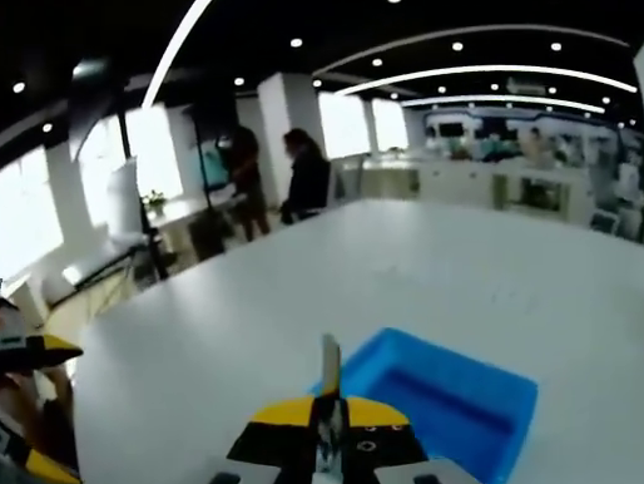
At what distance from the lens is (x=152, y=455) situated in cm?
16.8

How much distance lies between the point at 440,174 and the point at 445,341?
2423mm

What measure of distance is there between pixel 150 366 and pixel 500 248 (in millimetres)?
721

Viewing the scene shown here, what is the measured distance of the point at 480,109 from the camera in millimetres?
3965

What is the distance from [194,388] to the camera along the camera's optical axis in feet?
0.889

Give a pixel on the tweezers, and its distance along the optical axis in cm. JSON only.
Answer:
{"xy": [331, 379], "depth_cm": 8.9}

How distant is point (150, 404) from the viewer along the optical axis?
0.240 m

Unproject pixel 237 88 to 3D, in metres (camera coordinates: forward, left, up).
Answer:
(3.664, 1.377, 2.534)

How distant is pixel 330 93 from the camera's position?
4.382 meters

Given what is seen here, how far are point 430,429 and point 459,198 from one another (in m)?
2.490

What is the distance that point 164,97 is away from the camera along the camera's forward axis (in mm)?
3137

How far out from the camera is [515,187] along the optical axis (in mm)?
2868

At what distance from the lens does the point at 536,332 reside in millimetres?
256

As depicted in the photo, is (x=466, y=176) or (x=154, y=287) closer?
(x=154, y=287)

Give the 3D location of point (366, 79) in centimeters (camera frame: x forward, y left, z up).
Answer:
(428.8, -80.8, 308.3)

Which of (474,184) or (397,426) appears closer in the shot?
(397,426)

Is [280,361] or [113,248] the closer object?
[280,361]

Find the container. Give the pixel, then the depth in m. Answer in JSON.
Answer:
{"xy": [450, 403], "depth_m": 0.202}

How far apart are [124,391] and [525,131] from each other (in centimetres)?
550.2
